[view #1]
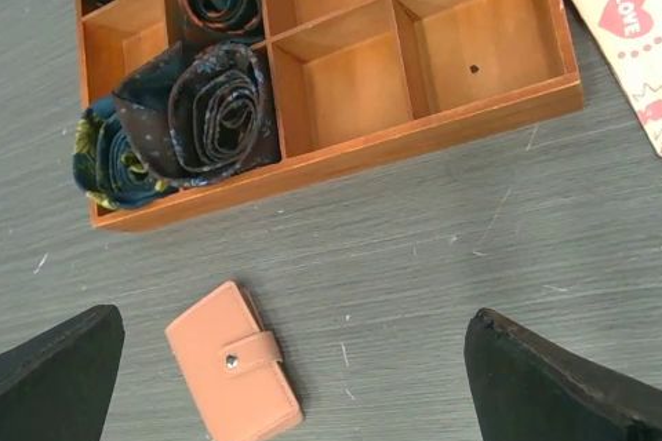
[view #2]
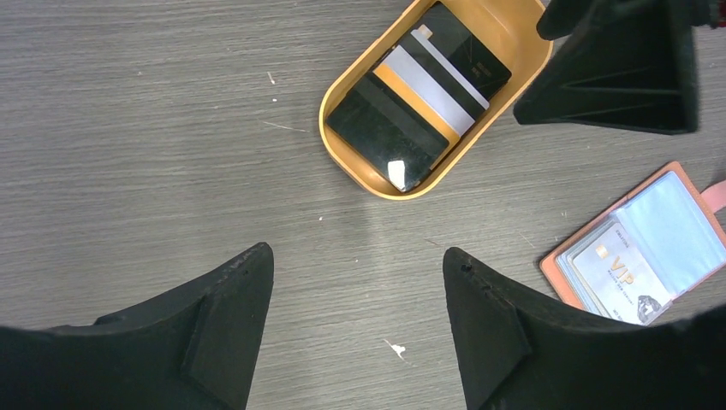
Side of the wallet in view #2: right.
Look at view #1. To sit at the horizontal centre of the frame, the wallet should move right.
